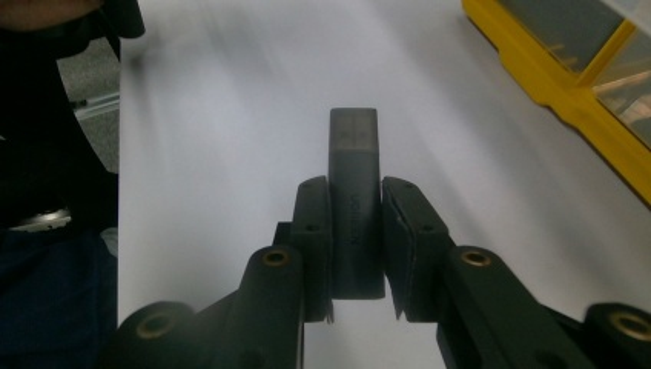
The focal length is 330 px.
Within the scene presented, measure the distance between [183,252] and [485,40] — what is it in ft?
0.961

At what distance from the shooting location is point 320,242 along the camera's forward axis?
71 millimetres

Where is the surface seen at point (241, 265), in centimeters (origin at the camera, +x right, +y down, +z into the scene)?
(-5.0, 4.9, 20.1)

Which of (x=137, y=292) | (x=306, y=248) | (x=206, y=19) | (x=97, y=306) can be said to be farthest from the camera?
(x=206, y=19)

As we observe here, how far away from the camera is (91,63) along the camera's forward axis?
1462 millimetres

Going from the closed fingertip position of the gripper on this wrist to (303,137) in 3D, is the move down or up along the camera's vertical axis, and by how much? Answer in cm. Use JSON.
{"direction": "up", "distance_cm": 4.1}

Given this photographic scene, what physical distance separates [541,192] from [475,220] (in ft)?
0.160

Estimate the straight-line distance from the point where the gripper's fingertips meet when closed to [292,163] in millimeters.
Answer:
130

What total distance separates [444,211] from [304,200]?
5.88 inches

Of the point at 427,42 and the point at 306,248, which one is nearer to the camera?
the point at 306,248

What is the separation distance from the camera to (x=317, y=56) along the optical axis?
29.2 cm

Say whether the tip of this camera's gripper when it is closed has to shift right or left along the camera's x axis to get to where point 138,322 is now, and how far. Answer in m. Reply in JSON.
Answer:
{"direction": "left", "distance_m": 0.040}

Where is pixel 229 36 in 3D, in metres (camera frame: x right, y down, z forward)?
(-0.090, -0.139, 0.314)

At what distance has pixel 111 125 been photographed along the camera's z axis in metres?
1.225

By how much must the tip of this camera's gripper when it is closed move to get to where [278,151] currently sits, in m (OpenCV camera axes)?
(-0.042, -0.030, 0.130)

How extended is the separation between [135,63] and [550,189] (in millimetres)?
347

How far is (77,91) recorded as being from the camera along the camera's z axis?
138.4cm

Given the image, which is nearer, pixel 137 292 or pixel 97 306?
pixel 137 292

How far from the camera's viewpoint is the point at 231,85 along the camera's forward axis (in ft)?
0.919

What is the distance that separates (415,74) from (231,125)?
6.05 inches

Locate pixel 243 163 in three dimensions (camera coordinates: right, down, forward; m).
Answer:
(-0.058, -0.014, 0.239)

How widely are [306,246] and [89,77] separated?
1742mm

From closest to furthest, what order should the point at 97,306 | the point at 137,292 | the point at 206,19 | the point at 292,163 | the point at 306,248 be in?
the point at 306,248 < the point at 137,292 < the point at 292,163 < the point at 97,306 < the point at 206,19

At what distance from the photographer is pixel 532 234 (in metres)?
0.198

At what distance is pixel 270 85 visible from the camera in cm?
27.7

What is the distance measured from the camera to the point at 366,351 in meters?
0.174
